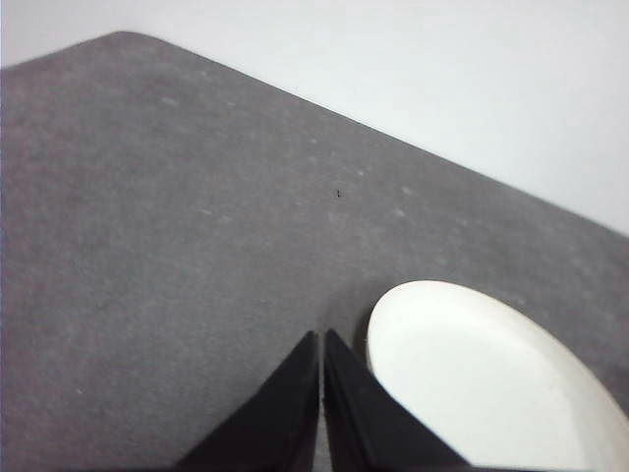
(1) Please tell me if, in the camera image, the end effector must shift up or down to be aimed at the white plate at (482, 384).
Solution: Down
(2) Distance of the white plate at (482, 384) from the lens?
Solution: Roughly 32.1 cm
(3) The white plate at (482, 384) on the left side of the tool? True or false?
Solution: False
